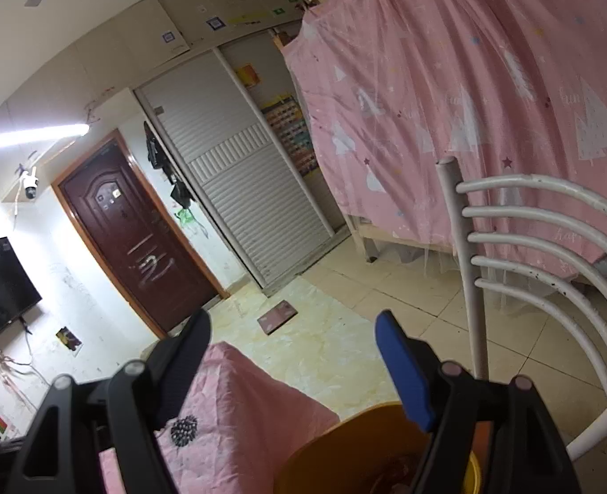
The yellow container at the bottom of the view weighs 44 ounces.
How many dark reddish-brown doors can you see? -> There is one dark reddish-brown door.
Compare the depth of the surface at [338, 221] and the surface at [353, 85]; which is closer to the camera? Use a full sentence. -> Of the surface at [338, 221] and the surface at [353, 85], the shallower in depth is the surface at [353, 85].
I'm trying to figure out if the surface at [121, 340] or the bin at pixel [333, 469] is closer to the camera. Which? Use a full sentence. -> Comparing how far the surface at [121, 340] and the bin at pixel [333, 469] are from the camera, the nearer is the bin at pixel [333, 469].
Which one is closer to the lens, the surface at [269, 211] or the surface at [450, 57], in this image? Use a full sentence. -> Looking at the surface at [269, 211] and the surface at [450, 57], the camera sits closer to the surface at [450, 57].
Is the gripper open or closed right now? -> The gripper is open.
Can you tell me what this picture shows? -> It shows a tilted view of a room with a tiled floor, a dark reddish-brown door, a grey slatted panel, pink fabric hanging on the right, a metal rack-like frame and a yellow container near the black gripper fingers.
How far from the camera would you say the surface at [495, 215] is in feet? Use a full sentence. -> The camera is separated from the surface at [495, 215] by 0.8 feet.
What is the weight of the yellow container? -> The yellow container weighs 44 ounces.
